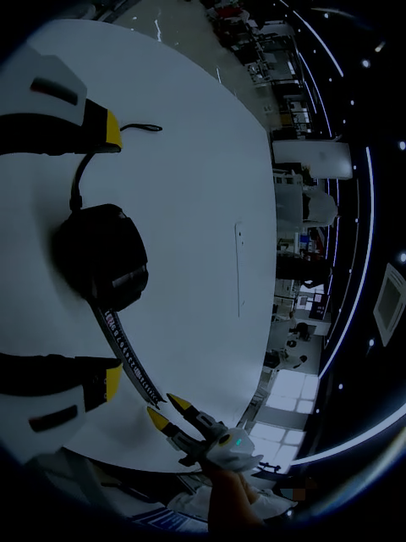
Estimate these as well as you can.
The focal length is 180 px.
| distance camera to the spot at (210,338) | 15.8 inches |
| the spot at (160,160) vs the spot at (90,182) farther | the spot at (160,160) |
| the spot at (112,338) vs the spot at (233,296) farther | the spot at (233,296) |
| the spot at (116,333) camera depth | 7.3 inches |
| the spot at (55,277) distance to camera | 5.0 inches |
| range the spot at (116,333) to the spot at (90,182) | 6.8 inches |
